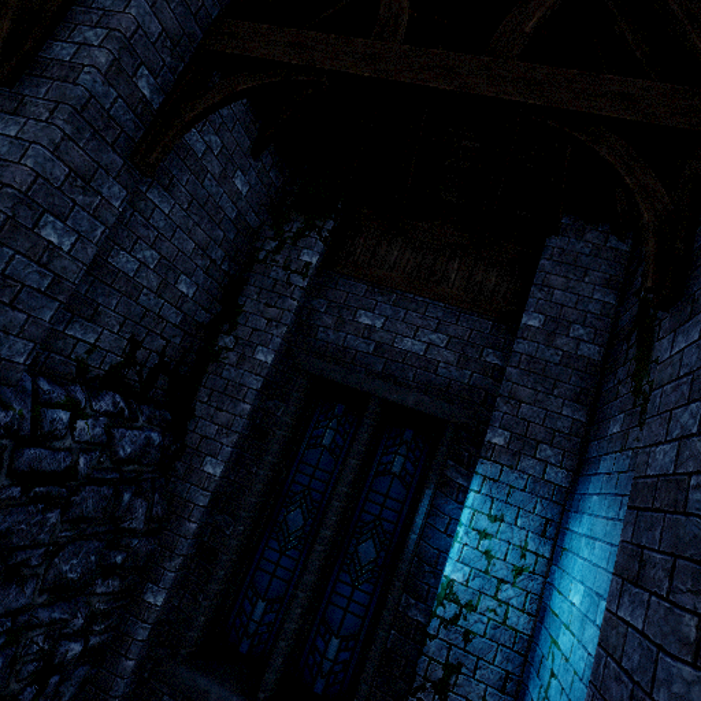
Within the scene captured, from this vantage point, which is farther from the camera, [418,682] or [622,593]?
[418,682]

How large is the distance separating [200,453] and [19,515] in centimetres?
194

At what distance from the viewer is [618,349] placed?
4692 millimetres

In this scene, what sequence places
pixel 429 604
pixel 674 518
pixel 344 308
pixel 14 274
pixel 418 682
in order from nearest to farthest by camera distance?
pixel 674 518
pixel 14 274
pixel 418 682
pixel 429 604
pixel 344 308

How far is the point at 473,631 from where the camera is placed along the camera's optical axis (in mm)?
4363

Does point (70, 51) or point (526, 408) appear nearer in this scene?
point (70, 51)

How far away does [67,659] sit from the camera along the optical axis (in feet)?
15.4

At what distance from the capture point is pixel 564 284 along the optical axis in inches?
205

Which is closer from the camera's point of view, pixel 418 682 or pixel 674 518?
pixel 674 518

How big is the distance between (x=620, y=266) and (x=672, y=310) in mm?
2823

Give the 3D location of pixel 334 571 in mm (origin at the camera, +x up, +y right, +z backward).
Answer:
(-2699, -165, -5423)

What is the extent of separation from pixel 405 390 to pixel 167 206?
3397 millimetres

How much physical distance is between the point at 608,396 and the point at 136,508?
533cm

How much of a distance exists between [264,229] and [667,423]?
549 cm

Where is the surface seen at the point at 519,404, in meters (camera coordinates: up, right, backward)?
(-0.62, 1.96, -4.90)

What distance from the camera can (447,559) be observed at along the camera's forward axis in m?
4.86

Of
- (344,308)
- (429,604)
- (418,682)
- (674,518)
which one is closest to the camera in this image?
(674,518)

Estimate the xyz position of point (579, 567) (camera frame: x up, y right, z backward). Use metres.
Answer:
(-1.95, 2.07, -3.81)

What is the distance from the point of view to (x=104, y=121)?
3649mm

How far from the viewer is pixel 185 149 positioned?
4.85 meters

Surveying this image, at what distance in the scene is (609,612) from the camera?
229cm

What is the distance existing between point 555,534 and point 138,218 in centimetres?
537

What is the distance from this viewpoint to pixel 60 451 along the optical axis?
162 inches
